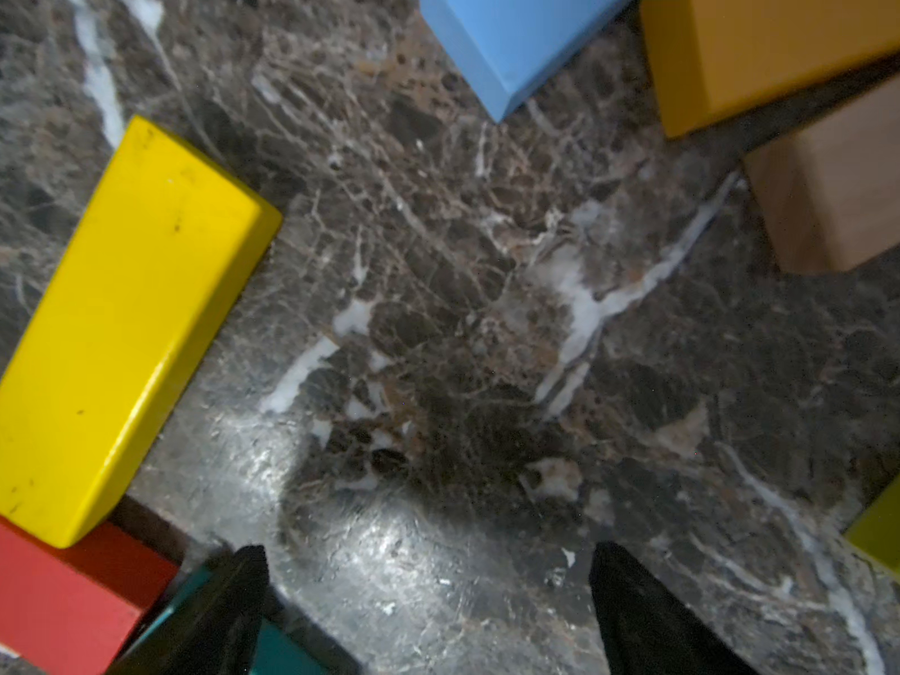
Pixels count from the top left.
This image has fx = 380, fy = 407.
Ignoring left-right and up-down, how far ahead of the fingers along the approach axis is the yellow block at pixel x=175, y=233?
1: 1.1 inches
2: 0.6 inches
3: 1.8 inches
2
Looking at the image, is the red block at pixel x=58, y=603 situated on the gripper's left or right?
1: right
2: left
2
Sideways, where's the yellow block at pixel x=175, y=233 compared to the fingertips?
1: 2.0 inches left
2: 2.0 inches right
1
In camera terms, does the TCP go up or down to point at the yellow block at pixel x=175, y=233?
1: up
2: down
1
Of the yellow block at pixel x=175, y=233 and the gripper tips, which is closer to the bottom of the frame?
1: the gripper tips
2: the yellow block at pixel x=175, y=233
1
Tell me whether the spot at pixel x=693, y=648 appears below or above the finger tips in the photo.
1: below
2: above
1
